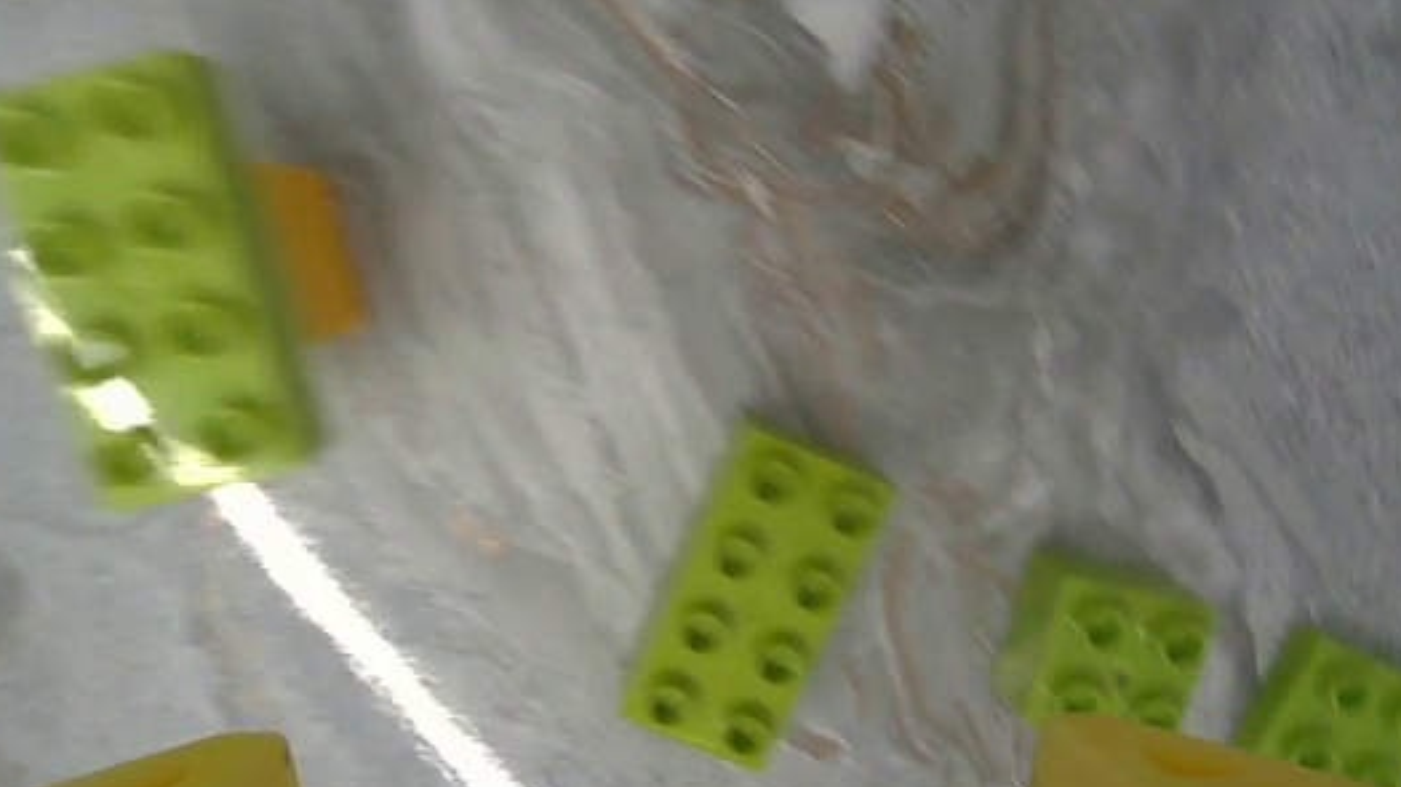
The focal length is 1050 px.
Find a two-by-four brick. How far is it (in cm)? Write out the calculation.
Location: (756, 590)
Edge pixels: (686, 743), (823, 448)
Apparent size = √((823 − 686)² + (743 − 448)²) = 325 px
Actual size ≈ 6.4 cm
Depth = focal length × actual size ÷ apparent size = 1050 × 6.4 ÷ 325 = 20.7 cm
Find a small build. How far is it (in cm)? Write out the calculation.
Location: (142, 276)
Edge pixels: (89, 67), (208, 485)
Apparent size = √((208 − 89)² + (485 − 67)²) = 435 px
Actual size ≈ 6.2 cm
Depth = focal length × actual size ÷ apparent size = 1050 × 6.2 ÷ 435 = 15.0 cm
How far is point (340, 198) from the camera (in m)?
0.207
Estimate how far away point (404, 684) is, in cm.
22.3
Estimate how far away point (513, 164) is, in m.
0.206
